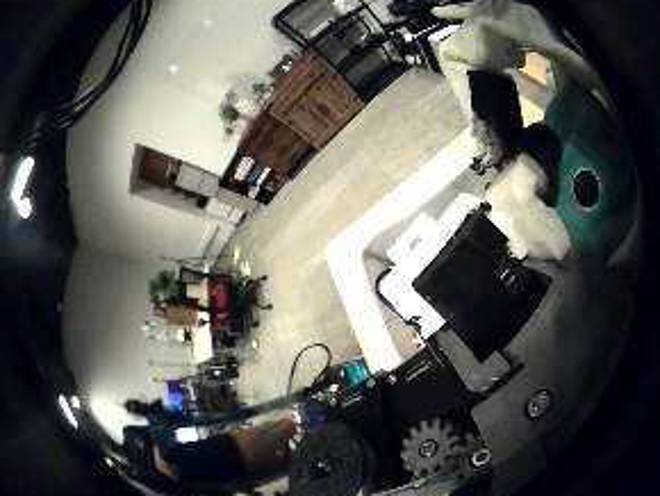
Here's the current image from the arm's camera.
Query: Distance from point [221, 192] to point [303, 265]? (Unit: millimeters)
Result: roughly 1774 millimeters
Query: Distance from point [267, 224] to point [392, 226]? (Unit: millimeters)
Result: roughly 2408 millimeters
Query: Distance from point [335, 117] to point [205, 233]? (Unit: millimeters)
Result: roughly 3124 millimeters
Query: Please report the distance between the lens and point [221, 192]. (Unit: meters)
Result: roughly 2.238 meters
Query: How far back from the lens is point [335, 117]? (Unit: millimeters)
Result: roughly 1622 millimeters
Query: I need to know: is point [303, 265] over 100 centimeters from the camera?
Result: yep
